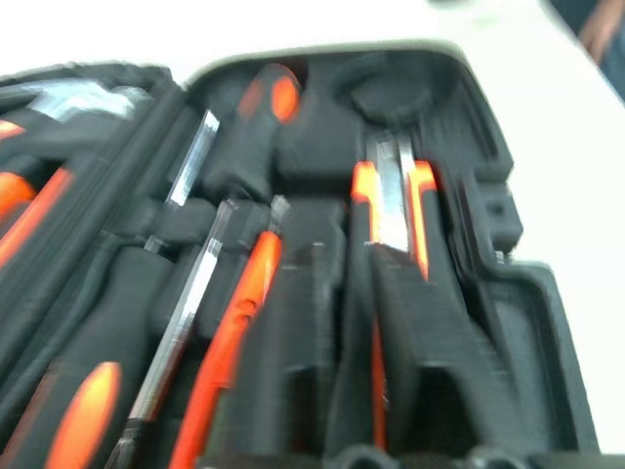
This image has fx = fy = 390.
**Pick the farther one: the orange tester screwdriver near (233, 322) or the knife near (391, 205).**
The knife is further.

**distance camera point (407, 320)**
6.8 cm from the camera.

**Where along the depth axis is point (62, 118), counting from the camera?**
Roughly 18.5 cm from the viewpoint.

**How far away does point (559, 253) sit from the point where this was shot?**
12.4 cm, roughly.

**How far would I have to move to get from point (407, 320) to point (62, 118) in a straight line?**
My estimate is 19.4 cm.

